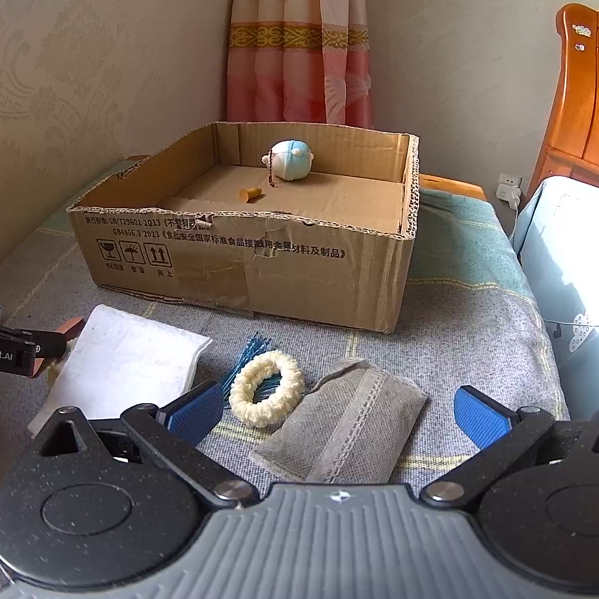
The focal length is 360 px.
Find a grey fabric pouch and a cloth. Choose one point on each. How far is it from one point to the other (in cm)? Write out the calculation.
Grey fabric pouch: pixel (347, 432), depth ≈ 16.5 cm
Cloth: pixel (299, 49), depth ≈ 66.6 cm
Gap in the image plane ≈ 64.5 cm
Depth gap = 66.6 - 16.5 = 50.1 cm
Straight-line distance = sqrt(gap in the image plane^2 + depth gap^2) = sqrt(64.5^2 + 50.1^2) = 81.7 cm
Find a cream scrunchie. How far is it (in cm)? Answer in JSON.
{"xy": [267, 413], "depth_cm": 17.3}
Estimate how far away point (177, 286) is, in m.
0.236
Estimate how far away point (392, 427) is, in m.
0.174
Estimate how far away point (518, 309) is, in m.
0.259
